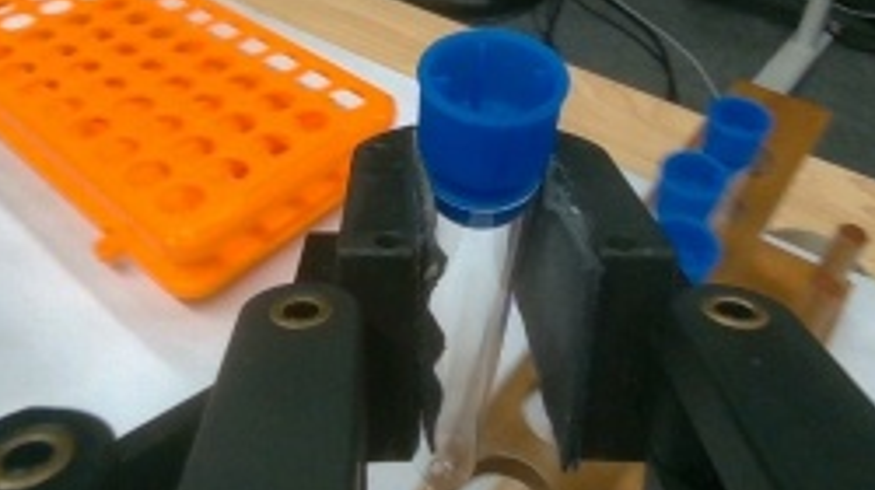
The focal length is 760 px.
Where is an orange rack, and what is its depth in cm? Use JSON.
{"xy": [190, 127], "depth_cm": 32.7}
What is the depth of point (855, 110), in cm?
146.3
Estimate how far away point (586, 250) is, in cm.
7.2
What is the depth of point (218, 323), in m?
0.306
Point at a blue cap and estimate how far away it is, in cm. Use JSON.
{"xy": [495, 75], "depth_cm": 7.3}
